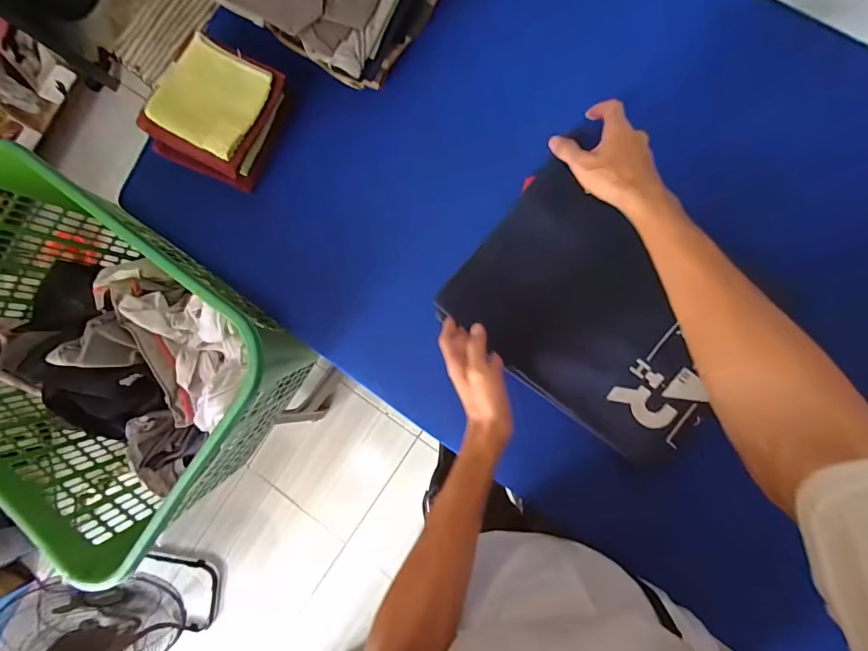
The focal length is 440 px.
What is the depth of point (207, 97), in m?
0.545
